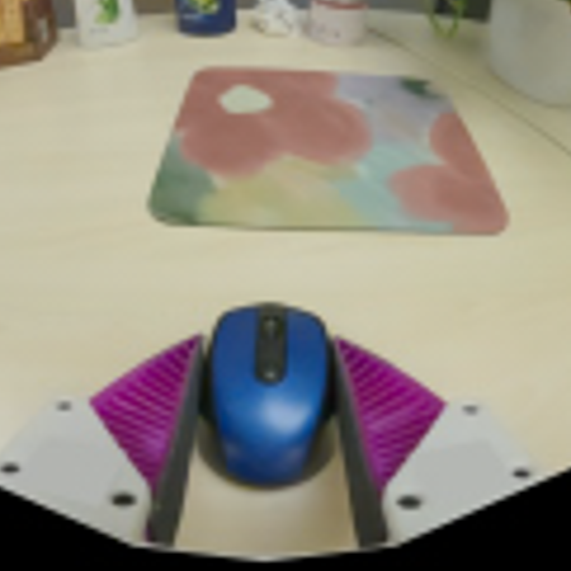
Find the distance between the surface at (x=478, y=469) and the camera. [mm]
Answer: 78
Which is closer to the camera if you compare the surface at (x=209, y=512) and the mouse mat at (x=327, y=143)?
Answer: surface at (x=209, y=512)
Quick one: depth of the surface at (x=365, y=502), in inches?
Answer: 3
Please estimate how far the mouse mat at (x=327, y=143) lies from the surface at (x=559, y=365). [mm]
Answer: 235
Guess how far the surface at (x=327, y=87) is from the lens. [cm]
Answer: 35
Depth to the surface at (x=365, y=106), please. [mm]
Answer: 338
